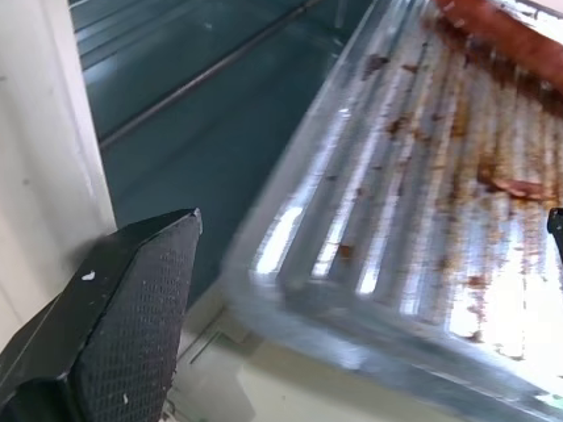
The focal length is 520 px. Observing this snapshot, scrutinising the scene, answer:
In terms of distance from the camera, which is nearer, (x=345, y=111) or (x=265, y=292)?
(x=265, y=292)

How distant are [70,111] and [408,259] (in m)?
0.10

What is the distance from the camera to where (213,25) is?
0.32 meters

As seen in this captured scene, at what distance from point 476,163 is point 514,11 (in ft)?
0.39

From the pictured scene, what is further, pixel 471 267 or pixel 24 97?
pixel 471 267

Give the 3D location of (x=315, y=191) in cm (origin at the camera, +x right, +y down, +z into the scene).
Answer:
(1.0, -0.6, 15.8)

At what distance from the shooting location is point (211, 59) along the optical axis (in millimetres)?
305

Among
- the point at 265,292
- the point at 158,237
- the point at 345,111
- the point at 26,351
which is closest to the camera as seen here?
the point at 26,351

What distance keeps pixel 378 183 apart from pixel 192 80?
151mm

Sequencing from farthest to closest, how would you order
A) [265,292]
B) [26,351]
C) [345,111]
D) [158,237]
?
1. [345,111]
2. [265,292]
3. [158,237]
4. [26,351]

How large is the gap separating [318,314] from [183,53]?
218 millimetres

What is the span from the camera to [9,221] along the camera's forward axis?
0.281ft

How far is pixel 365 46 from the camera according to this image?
8.37 inches

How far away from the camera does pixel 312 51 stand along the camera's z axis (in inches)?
12.62

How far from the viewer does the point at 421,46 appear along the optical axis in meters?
0.22

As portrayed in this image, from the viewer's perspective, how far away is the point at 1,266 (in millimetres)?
96

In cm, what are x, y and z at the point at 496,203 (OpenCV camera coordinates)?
(7.3, -0.3, 17.0)

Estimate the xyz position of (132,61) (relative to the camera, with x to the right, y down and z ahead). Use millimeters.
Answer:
(-82, -82, 287)

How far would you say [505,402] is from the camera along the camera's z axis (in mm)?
128

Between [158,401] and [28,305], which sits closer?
[158,401]

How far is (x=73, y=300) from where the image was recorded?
0.236 ft

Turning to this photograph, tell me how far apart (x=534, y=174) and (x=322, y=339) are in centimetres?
10.5
